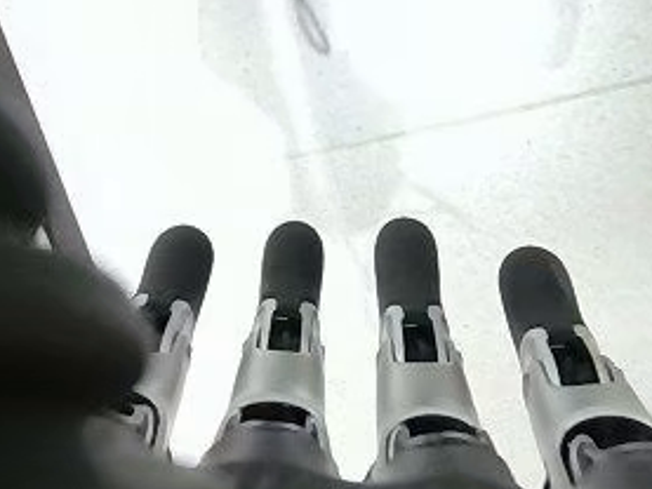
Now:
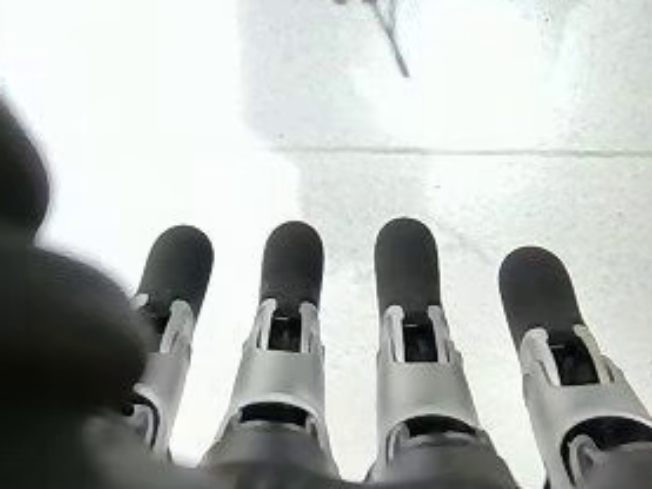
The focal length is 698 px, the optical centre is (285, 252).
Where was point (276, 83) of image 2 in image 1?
[341, 78]
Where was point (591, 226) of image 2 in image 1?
out of view
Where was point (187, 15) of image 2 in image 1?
[238, 33]
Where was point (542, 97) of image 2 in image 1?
[618, 27]
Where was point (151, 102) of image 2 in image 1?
[222, 127]
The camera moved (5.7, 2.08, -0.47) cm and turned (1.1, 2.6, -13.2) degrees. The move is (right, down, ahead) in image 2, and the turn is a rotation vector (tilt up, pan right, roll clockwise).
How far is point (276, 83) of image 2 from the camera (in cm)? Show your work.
Same point in image 1: (341, 78)
Lens distortion: small
With the camera's turn undone = (341, 78) rotated by (-1.1, -2.6, 13.2) degrees = (346, 106)
Disparity in x = 346 - 276 = 70 px
Pixels from centre = 346 - 285 = 61 px
Depth = (focal length × move right - pixels from centre × move ahead) / disparity = (698 × 5.7 - 61 × (-0.47)) / 70 = (3978.6 - (-28.67)) / 70 = 4007.27 / 70 = 57.2 cm
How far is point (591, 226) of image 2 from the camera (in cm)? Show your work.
Same point in image 1: out of view, so can't triangulate
Estimated depth ≈ 56.6 cm
